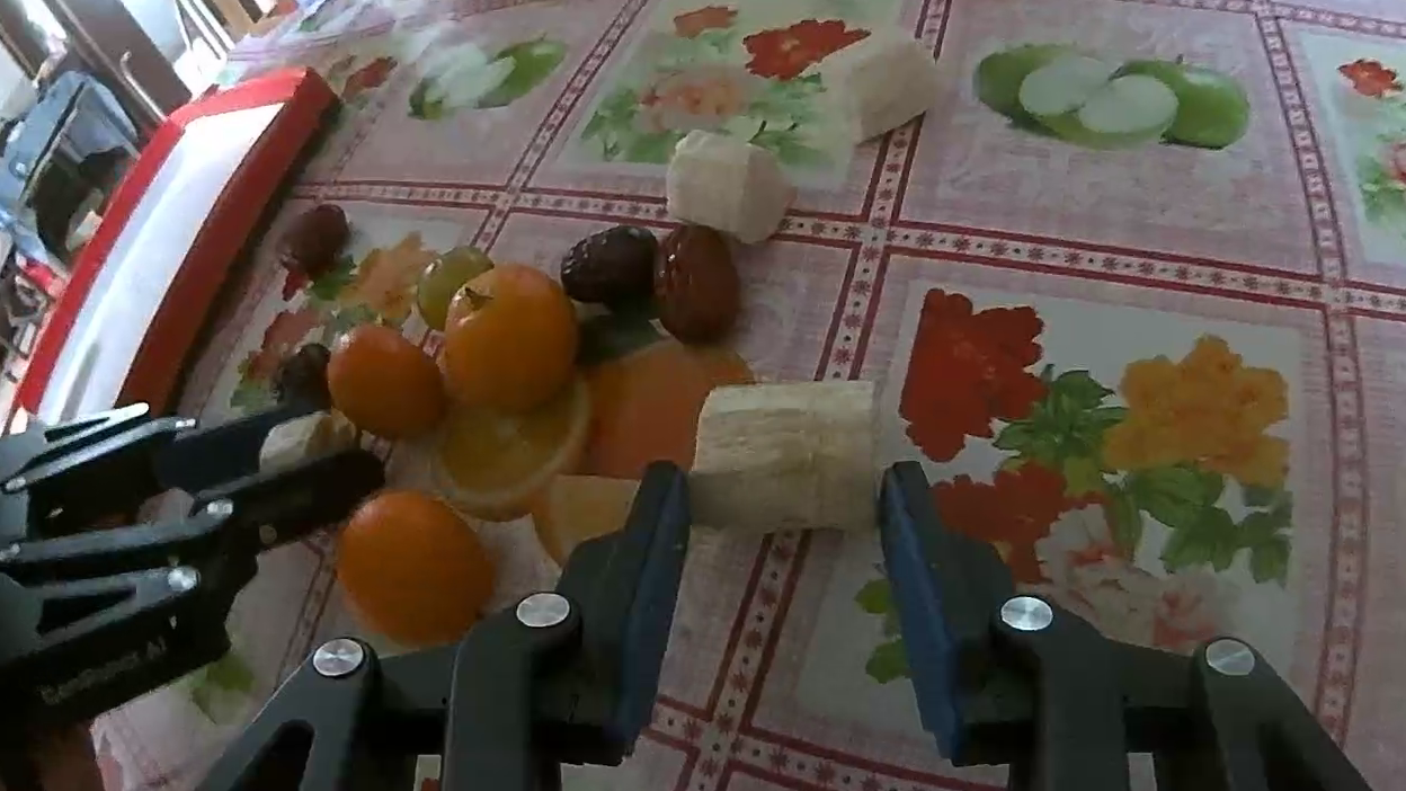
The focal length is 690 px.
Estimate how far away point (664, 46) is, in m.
0.24
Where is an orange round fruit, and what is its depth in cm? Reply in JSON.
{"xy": [416, 571], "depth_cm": 12.7}
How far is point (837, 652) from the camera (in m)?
0.12
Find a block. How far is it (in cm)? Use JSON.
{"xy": [784, 459], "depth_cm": 12.2}
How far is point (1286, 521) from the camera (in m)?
0.11
